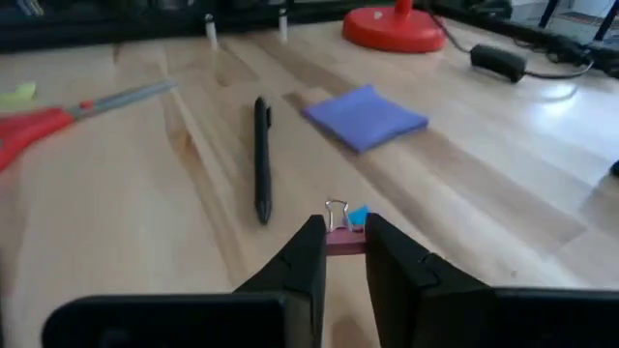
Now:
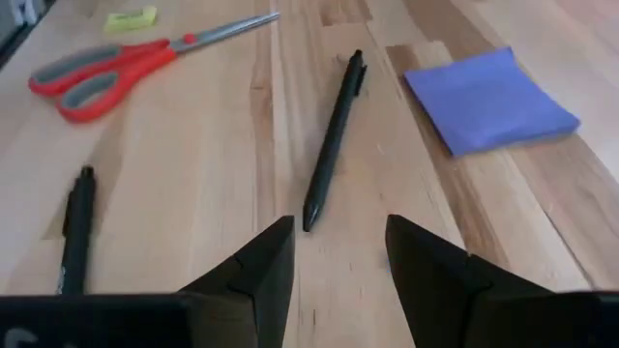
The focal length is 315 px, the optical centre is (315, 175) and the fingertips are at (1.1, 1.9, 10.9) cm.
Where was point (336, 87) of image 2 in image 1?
[250, 124]
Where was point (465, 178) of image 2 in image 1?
[374, 164]
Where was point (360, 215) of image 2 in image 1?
[305, 202]
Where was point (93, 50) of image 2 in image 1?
out of view
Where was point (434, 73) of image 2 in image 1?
[325, 105]
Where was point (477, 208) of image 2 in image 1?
[390, 181]
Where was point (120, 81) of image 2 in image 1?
[6, 147]
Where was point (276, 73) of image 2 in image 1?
[190, 123]
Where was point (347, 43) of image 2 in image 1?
[248, 96]
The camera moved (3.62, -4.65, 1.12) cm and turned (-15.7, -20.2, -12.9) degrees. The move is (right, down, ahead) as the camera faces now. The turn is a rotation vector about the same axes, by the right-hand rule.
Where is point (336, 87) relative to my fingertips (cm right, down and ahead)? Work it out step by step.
In image 1: (250, 124)
Lens distortion: small
With the camera's turn undone = (250, 124) rotated by (15.7, 20.2, 12.9) degrees = (386, 27)
Disparity in y = 27 - 87 = -60 px
Pixels from centre = 27 - 175 = -148 px
Depth = (focal length × move down - pixels from centre × move ahead) / disparity = (315 × (-4.65) - (-148) × 1.12) / (-60) = (-1464.75 - (-165.76)) / (-60) = -1298.99 / (-60) = 21.6 cm
Right of the camera = (x - centre x) × depth / focal length = (336 - 315) × 21.6 / 315 = 1.4 cm
Down from the camera = (y - centre y) × depth / focal length = (87 - 175) × 21.6 / 315 = -6.0 cm
Offset = (right, down, depth) - fingertips = (1.4, -6.0, 21.6) - (1.1, 1.9, 10.9) = (0.3, -7.9, 10.7) cm
Between the fingers? no
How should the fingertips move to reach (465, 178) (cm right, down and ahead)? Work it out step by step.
In image 1: (374, 164)
Lens distortion: small
With the camera's turn undone = (374, 164) rotated by (15.7, 20.2, 12.9) degrees = (521, 97)
Disparity in y = 97 - 178 = -81 px
Pixels from centre = 97 - 175 = -78 px
Depth = (focal length × move down - pixels from centre × move ahead) / disparity = (315 × (-4.65) - (-78) × 1.12) / (-81) = (-1464.75 - (-87.36)) / (-81) = -1377.39 / (-81) = 17.0 cm
Right of the camera = (x - centre x) × depth / focal length = (465 - 315) × 17.0 / 315 = 8.1 cm
Down from the camera = (y - centre y) × depth / focal length = (178 - 175) × 17.0 / 315 = 0.2 cm
Offset = (right, down, depth) - fingertips = (8.1, 0.2, 17.0) - (1.1, 1.9, 10.9) = (7.0, -1.7, 6.1) cm
Between the fingers? no
